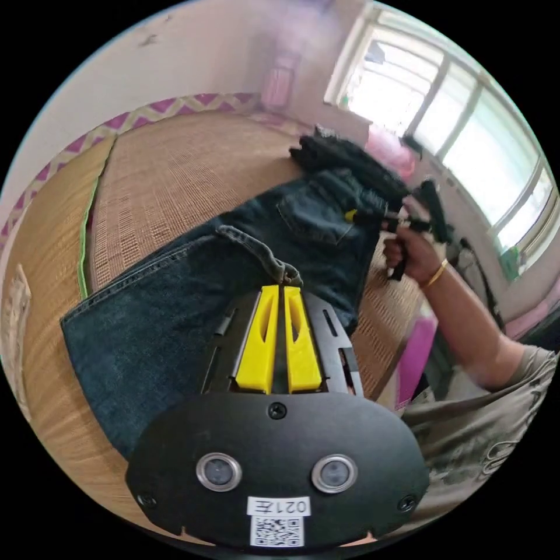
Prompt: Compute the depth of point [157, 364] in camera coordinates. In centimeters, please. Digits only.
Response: 18.6

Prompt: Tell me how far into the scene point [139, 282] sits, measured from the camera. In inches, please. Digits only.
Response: 8.9

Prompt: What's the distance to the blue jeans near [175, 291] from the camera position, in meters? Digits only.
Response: 0.244

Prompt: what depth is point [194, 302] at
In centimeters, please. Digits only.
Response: 24.7

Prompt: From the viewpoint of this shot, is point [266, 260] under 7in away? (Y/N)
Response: N.

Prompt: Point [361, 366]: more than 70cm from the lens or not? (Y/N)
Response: N.

